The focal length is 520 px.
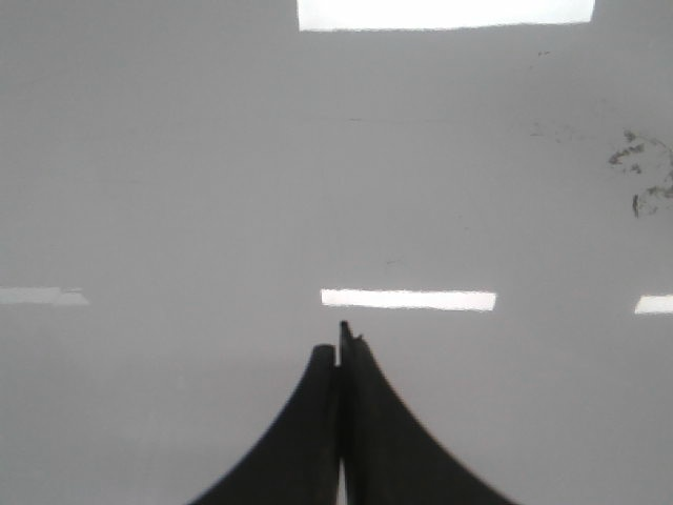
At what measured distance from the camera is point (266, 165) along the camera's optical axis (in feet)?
1.166

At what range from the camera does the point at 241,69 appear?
36.6 centimetres

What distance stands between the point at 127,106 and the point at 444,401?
29.3 cm

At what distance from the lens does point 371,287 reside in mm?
340

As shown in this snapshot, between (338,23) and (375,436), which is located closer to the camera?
(375,436)

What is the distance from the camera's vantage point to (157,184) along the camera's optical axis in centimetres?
35.8

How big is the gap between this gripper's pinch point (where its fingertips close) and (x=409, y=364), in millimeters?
225

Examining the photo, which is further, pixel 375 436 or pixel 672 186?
pixel 672 186

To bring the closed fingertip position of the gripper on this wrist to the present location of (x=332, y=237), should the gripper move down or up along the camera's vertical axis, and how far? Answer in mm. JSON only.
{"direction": "up", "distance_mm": 34}

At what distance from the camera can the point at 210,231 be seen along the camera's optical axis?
0.351m

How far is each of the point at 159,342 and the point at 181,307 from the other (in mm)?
26

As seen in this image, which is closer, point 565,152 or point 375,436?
point 375,436

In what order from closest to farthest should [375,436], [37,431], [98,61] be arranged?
[375,436]
[37,431]
[98,61]

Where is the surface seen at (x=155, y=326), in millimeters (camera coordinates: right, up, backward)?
(-117, -57, -342)

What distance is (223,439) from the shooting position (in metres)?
0.329

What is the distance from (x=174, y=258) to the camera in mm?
349

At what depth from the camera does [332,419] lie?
3.42 inches

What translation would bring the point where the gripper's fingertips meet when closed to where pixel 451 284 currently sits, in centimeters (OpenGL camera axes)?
(7.4, 0.3, -22.1)

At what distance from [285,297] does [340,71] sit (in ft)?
0.528

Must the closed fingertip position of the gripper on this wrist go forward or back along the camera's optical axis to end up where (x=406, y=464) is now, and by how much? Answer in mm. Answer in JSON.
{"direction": "back", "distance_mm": 48}

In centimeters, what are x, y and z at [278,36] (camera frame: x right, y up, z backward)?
(-3.9, 14.4, -36.8)

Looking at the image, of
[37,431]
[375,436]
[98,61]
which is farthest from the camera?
[98,61]

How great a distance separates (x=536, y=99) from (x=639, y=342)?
16.9 centimetres

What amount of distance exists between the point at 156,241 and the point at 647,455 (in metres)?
0.338

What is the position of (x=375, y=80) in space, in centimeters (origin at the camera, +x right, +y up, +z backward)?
(3.0, 11.1, -35.9)

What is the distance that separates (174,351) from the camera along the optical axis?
33.9 centimetres

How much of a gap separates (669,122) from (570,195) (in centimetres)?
8.1
